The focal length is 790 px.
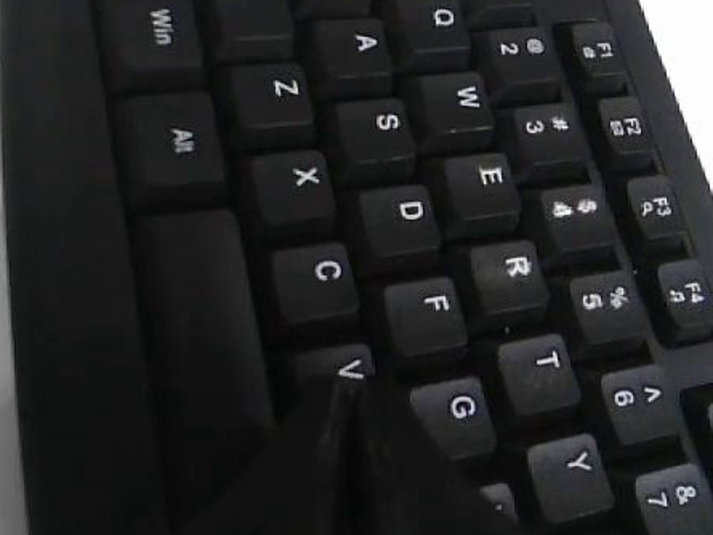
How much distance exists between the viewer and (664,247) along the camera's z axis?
16.9cm

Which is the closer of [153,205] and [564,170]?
[153,205]

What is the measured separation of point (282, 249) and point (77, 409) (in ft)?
0.144

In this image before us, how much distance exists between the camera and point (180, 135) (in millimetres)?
144

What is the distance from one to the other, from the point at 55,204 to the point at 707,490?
0.428 feet

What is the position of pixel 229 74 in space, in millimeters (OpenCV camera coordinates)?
(-24, -37, 150)

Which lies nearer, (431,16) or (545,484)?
(545,484)

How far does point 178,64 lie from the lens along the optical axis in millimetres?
149

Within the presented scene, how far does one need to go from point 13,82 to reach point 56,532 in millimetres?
81

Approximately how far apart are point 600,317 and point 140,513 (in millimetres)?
92

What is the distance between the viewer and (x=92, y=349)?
0.132 meters

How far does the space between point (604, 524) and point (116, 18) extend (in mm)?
130

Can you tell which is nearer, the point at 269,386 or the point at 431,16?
the point at 269,386

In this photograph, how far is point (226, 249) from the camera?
0.140m

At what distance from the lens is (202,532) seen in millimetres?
72

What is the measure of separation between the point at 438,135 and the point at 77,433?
0.087 m

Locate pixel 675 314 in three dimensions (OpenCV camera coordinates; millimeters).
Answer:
(64, 9, 161)

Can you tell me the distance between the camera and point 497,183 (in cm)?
16.0

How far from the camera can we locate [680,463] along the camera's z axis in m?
0.152

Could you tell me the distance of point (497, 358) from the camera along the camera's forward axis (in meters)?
0.147

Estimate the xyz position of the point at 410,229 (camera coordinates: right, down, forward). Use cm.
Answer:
(1.0, -0.7, 15.1)
